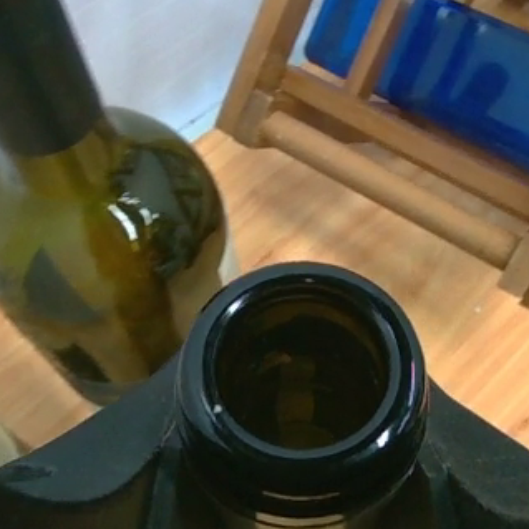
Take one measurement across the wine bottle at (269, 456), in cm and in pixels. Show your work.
Real span ≈ 2.9 cm
Endpoints: (184, 456), (415, 456)
Span in the image = 415 − 184 = 231 px
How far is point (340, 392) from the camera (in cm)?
11.5
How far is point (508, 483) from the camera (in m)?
0.075
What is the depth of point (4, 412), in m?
0.375
